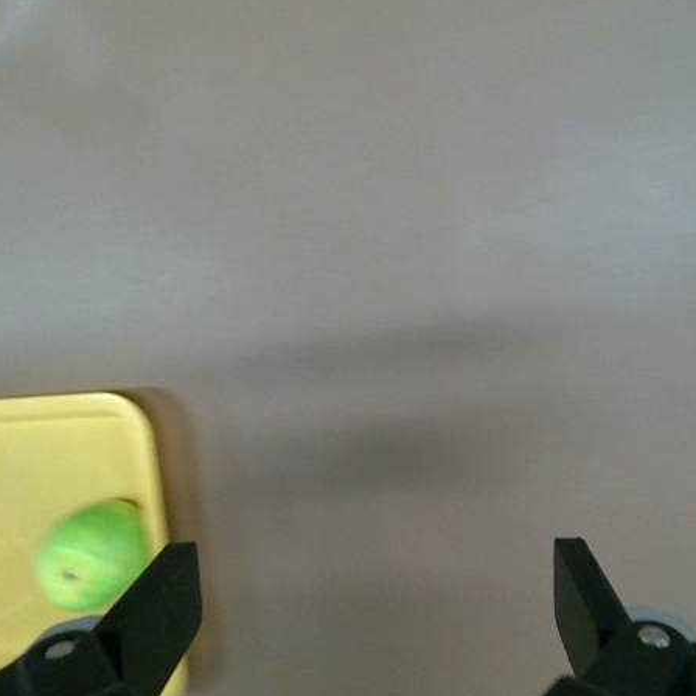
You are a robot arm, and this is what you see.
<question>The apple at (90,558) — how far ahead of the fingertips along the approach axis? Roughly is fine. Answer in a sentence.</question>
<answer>In the pointing direction, the distance still to close between the jaws and the apple at (90,558) is 262 mm.</answer>
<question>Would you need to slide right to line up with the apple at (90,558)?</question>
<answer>no</answer>
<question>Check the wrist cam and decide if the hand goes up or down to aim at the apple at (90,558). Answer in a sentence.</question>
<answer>From the wrist cam's viewpoint, getting the tool on the apple at (90,558) means going down.</answer>
